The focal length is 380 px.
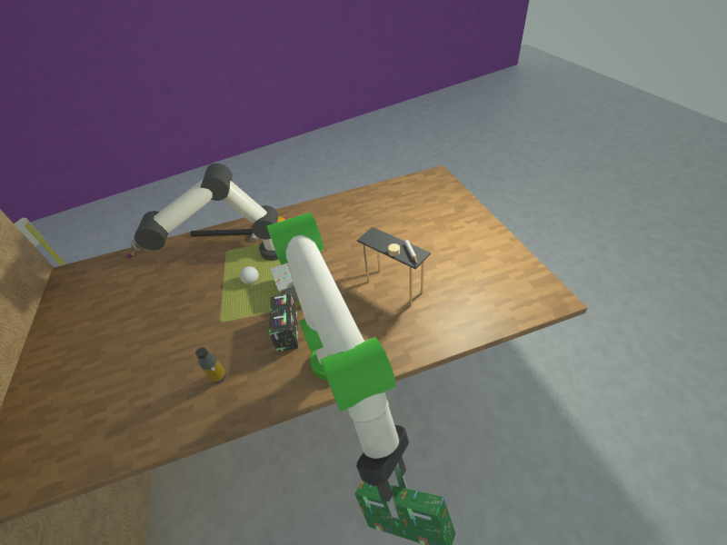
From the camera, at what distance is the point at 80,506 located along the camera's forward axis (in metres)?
1.352

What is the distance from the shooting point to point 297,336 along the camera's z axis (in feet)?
4.050

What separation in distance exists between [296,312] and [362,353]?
2.344ft

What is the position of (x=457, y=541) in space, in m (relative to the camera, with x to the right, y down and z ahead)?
(0.389, 1.116, 1.583)

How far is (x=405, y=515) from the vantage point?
684 millimetres

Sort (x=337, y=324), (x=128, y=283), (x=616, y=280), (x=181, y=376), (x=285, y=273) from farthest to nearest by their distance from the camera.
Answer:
(x=616, y=280), (x=128, y=283), (x=285, y=273), (x=181, y=376), (x=337, y=324)

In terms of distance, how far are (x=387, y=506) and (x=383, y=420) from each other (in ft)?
0.631

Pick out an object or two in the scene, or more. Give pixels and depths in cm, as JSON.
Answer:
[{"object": "hammer", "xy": [225, 232], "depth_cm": 163.6}, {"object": "box", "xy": [283, 322], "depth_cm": 116.1}, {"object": "ball", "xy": [249, 275], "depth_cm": 138.5}, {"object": "bottle", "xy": [210, 366], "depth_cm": 108.2}]

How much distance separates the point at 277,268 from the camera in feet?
4.484

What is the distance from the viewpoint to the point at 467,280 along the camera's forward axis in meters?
1.351

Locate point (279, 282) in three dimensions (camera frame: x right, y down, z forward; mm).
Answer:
(-290, 33, 1317)

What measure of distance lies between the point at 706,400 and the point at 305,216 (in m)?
2.250

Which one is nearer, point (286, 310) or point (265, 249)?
point (286, 310)

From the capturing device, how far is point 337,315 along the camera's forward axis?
679 mm

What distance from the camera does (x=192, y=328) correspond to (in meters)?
1.305

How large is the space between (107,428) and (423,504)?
0.922m

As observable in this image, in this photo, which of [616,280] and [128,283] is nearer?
[128,283]

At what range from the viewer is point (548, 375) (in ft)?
6.769
